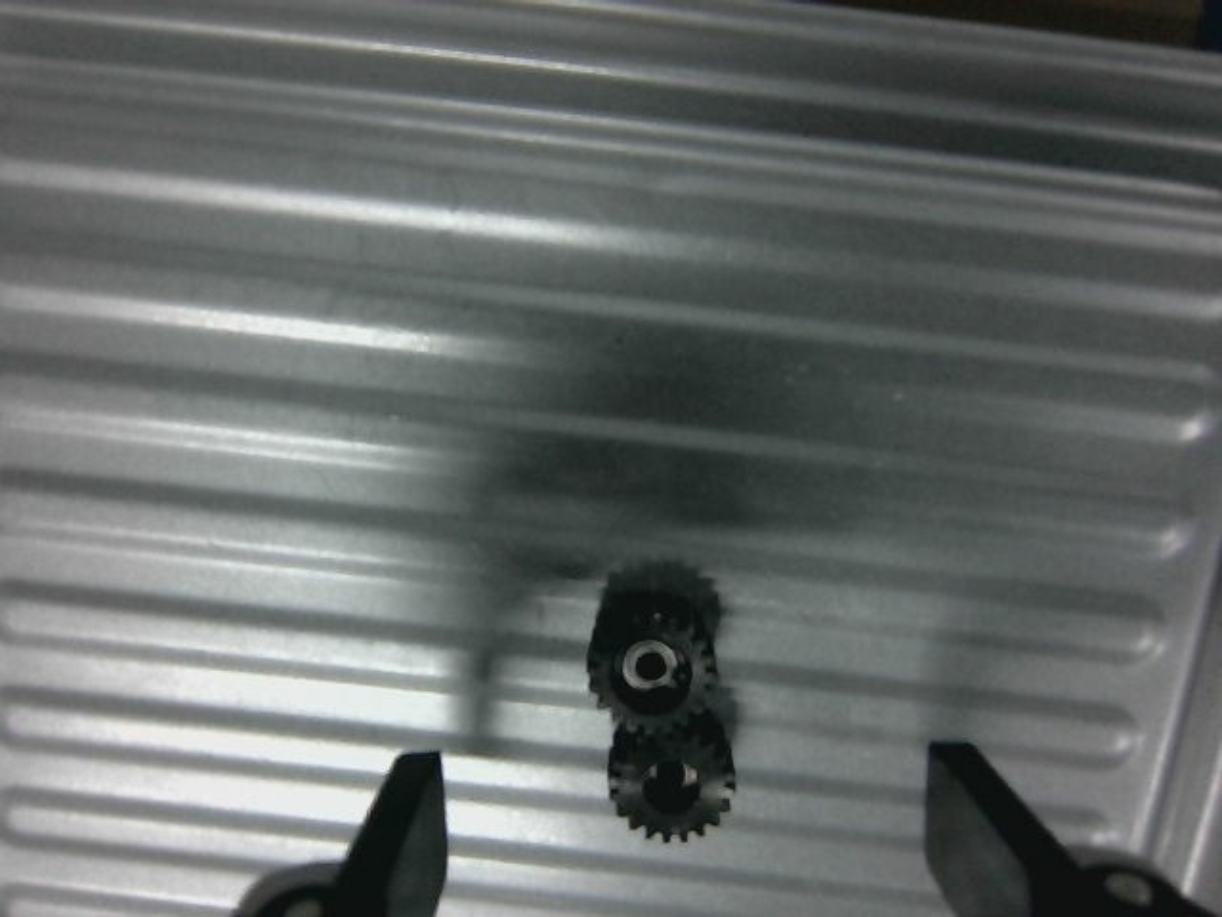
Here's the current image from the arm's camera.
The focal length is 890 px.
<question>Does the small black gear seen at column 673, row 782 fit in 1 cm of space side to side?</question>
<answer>No.</answer>
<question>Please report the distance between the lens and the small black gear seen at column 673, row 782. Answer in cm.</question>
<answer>15.2</answer>
